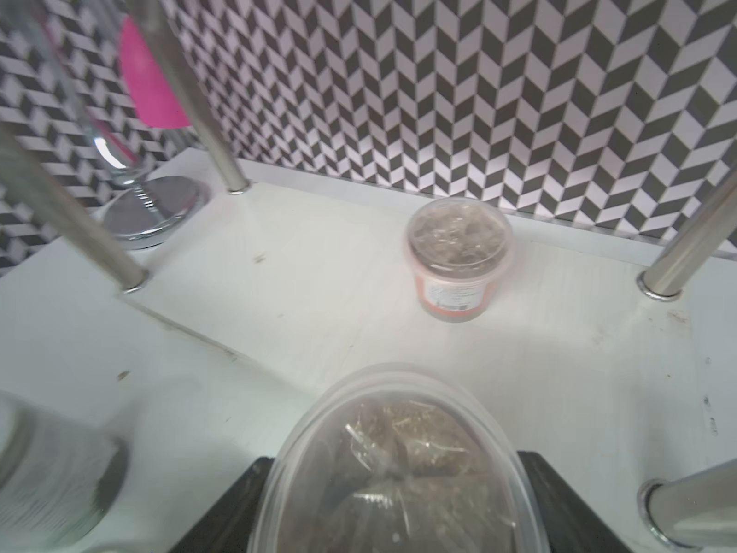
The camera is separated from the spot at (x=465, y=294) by 0.217 m.
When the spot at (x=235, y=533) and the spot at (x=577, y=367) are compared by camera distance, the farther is the spot at (x=577, y=367).
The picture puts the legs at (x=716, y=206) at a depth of 0.183 m.
